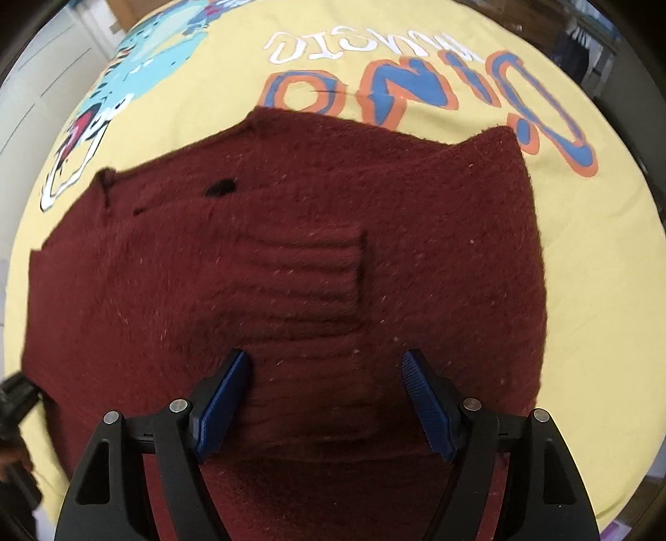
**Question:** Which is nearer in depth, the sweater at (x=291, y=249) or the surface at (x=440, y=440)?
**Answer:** The surface at (x=440, y=440)

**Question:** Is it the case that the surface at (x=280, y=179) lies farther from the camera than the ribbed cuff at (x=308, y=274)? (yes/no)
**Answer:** Yes

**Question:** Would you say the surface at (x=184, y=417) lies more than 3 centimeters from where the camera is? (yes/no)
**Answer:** Yes

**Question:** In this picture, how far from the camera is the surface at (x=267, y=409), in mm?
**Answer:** 106 millimeters

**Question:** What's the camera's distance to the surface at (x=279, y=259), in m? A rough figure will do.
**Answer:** 0.12 meters

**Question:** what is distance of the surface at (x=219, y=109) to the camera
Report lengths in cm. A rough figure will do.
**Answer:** 18 centimeters

